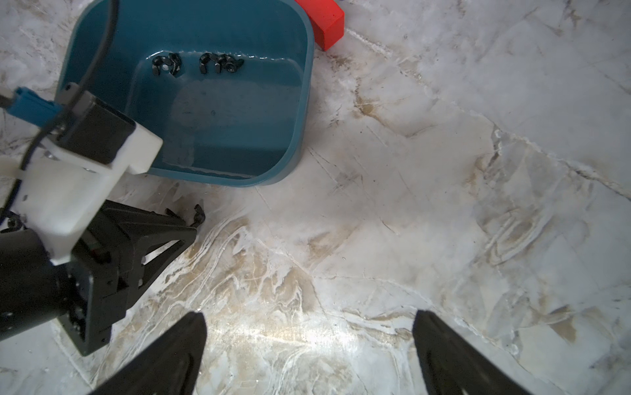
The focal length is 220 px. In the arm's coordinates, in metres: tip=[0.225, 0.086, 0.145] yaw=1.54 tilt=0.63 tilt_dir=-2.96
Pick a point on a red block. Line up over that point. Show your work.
Red block: at (325, 14)
Going straight down, the gripper lands at: (331, 270)
Offset right in the picture ~ -0.003 m
Offset up in the picture ~ 0.241 m
Picture right, in the arm's axes = (cos(yaw), sin(yaw)) = (cos(1.54), sin(1.54)) = (0.031, 1.000)
Picture up, in the arm's axes = (-sin(yaw), cos(yaw)) = (-1.000, 0.031)
Move = offset right * picture right + offset up * picture up = -0.003 * (0.031, 1.000) + 0.241 * (-1.000, 0.031) = (-0.241, 0.004) m
Goal = tip + move = (0.225, 0.086) + (-0.241, 0.004) = (-0.016, 0.090) m
Length of the move = sqrt((-0.241)**2 + 0.004**2) = 0.241 m
Lined up before moving (within 0.02 m)? 0.241 >= 0.02, so no
